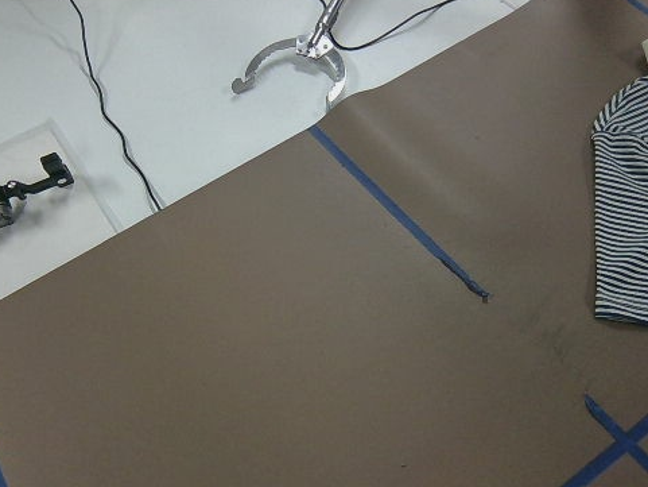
Question: What's farther from the viewpoint: the surface at (53, 131) or the surface at (517, 188)?
A) the surface at (53, 131)
B) the surface at (517, 188)
Answer: A

Question: What depth would a depth sensor at the camera report for the surface at (446, 460)?
A) 97.1 cm
B) 46.1 cm
C) 430.7 cm
D) 204.5 cm
Answer: B

Question: Guess how far the surface at (602, 239) is from the lens.
A) 28.7 cm
B) 56.4 cm
Answer: B

Question: How much is the distance from the surface at (589, 395) to the surface at (154, 429)?
A) 22.6 cm
B) 50.1 cm
C) 74.7 cm
D) 33.7 cm
Answer: D

